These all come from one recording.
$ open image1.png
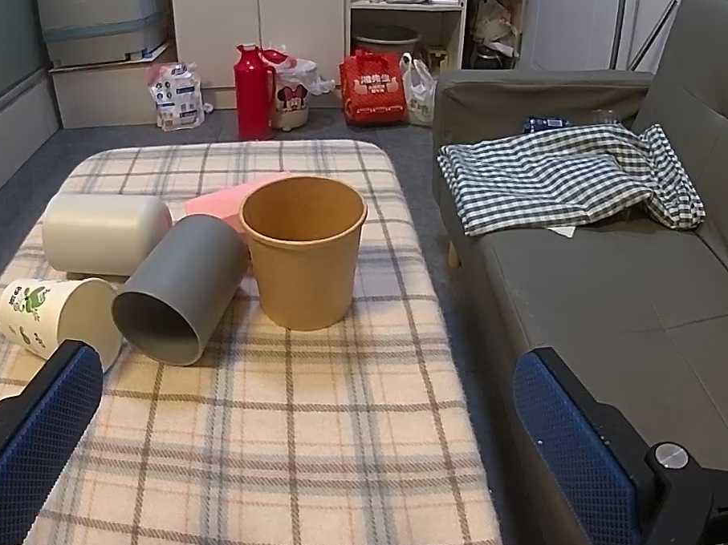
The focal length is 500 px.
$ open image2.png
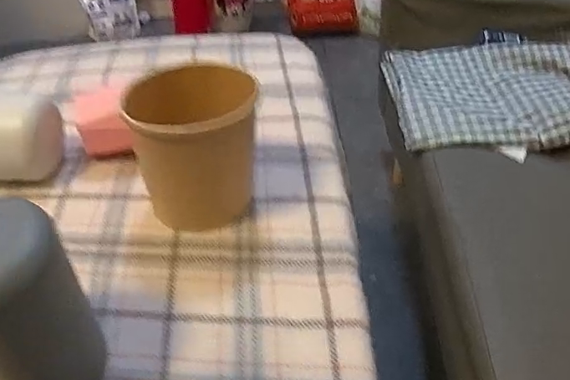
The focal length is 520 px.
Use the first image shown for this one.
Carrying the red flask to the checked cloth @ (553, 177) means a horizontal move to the right in the frame.
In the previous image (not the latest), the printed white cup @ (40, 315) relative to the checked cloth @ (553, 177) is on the left.
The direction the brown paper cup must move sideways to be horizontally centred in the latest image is right.
